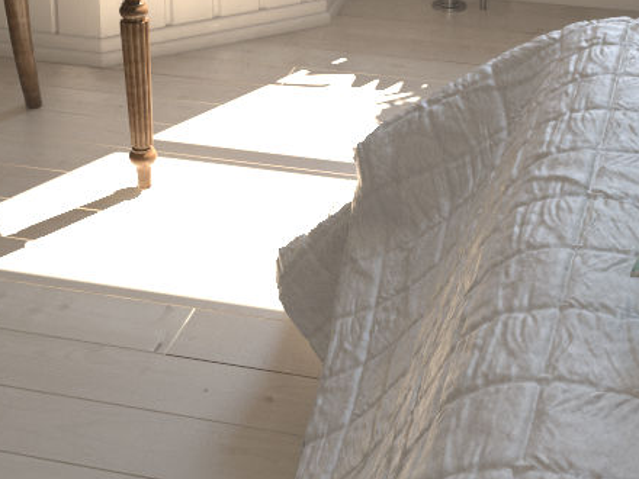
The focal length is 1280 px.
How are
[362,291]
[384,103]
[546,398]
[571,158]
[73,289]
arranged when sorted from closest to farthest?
[546,398] → [571,158] → [362,291] → [73,289] → [384,103]

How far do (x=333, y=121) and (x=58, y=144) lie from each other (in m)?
0.49

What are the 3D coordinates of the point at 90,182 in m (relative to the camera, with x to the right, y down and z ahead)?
(-0.37, -0.09, 2.10)

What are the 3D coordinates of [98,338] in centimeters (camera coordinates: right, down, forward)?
(-28, 12, 170)

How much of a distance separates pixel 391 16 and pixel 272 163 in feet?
2.62

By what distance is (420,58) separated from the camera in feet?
8.53

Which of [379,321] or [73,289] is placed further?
[73,289]

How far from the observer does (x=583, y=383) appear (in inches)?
29.7

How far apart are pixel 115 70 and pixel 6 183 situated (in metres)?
0.51

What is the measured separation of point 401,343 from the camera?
1.16 metres

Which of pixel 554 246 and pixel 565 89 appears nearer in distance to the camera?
pixel 554 246

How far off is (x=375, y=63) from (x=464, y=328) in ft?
5.73

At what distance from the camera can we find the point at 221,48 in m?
2.64

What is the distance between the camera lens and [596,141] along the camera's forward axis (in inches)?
41.1

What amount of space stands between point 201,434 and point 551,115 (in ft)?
2.05

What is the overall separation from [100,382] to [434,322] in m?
0.67

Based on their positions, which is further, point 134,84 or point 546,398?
point 134,84

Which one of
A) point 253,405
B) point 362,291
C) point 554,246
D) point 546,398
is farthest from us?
point 253,405

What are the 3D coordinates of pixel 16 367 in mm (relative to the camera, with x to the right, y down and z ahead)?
(-374, 155, 1648)

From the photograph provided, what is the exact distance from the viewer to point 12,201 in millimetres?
2037

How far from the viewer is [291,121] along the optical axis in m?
2.32

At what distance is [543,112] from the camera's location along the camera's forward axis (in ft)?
3.77

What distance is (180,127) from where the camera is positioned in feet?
7.51
